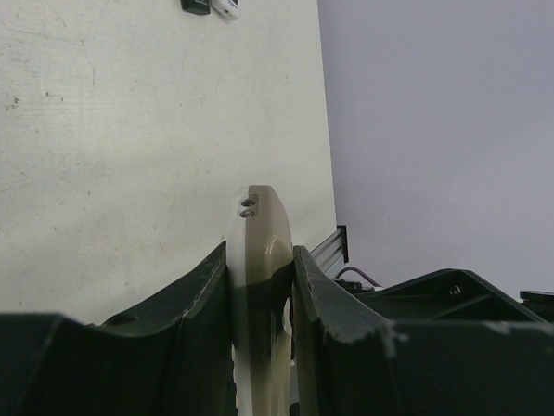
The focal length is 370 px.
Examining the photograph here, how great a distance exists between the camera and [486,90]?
0.671 meters

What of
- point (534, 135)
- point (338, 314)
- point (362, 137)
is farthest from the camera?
point (362, 137)

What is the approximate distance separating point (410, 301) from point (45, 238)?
25.3 centimetres

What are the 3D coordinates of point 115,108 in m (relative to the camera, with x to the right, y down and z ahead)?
(-0.142, -0.088, 0.319)

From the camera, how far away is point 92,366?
41 mm

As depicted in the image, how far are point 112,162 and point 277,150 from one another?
312 millimetres

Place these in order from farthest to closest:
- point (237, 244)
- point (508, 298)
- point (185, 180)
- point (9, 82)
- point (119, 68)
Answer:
point (185, 180) > point (119, 68) > point (9, 82) > point (508, 298) > point (237, 244)

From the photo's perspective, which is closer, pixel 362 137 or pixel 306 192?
pixel 306 192

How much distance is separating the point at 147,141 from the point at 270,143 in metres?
0.247

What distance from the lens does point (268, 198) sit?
0.454 feet

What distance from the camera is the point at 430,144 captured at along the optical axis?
2.411ft

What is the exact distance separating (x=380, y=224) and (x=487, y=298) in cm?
65.1

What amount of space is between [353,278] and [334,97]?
42.1 centimetres

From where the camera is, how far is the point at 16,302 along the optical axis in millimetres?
248

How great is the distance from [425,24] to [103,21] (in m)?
0.610

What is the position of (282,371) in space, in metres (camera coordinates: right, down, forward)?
(0.002, 0.066, 0.147)

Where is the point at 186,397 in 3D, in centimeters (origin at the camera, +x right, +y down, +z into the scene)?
(-1.7, 3.6, 6.9)

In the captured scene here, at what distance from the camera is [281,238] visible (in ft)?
0.417

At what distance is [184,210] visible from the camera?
0.396 meters

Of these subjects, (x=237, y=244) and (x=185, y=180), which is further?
(x=185, y=180)

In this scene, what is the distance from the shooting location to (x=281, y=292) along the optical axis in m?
0.131

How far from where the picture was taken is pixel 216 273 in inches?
4.21

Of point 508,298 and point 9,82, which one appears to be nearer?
point 508,298
